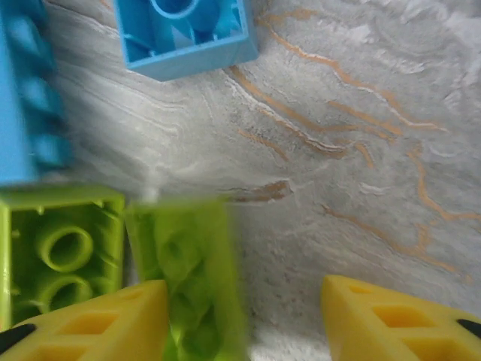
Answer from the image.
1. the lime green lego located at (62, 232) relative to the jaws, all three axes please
It needs 5.7 cm to the left, 1.8 cm up and 0.6 cm forward.
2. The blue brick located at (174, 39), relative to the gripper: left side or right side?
left
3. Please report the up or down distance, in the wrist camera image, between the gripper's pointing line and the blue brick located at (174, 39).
About 7.3 cm up.
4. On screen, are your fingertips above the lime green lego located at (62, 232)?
No.
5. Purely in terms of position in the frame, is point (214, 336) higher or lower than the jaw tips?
In the frame, point (214, 336) appears lower than the jaw tips.
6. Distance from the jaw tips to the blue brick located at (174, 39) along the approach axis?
Estimated 3.1 cm.
